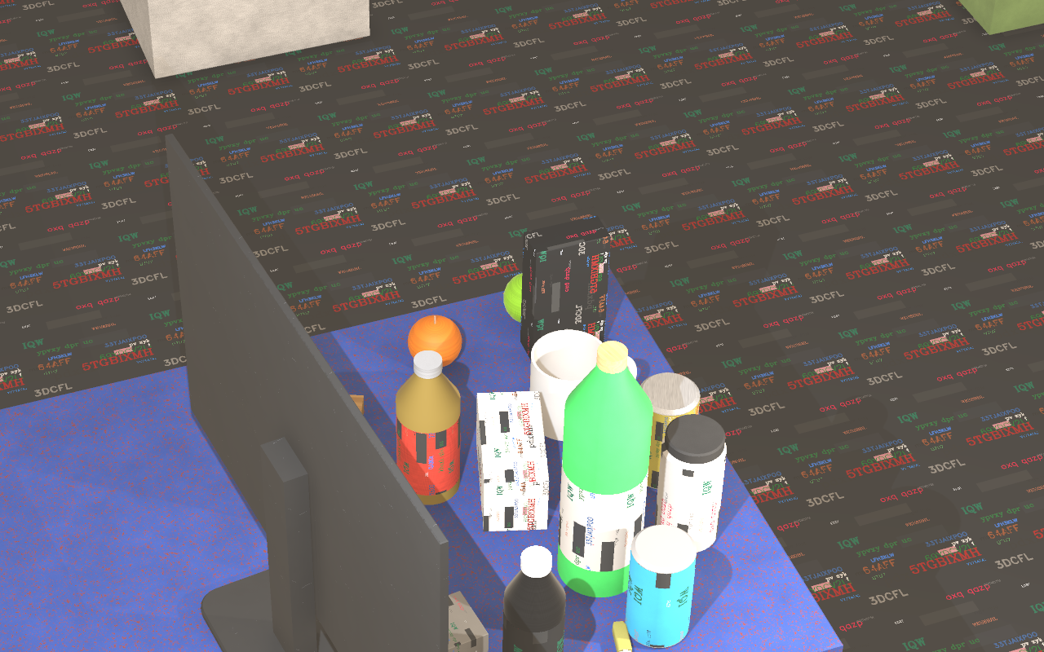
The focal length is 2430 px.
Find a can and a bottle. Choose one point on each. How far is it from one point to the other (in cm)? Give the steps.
Can: pixel (660, 585), depth ≈ 242.4 cm
Bottle: pixel (534, 606), depth ≈ 234.4 cm
Offset across the image ≈ 12.6 cm
Depth offset = 242.4 − 234.4 = 8.0 cm
Total distance = √(offset across the image² + depth offset²) = √(12.6² + 8.0²) = 14.9 cm
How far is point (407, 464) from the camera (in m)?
2.604
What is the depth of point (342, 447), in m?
2.154
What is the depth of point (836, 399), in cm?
412.0
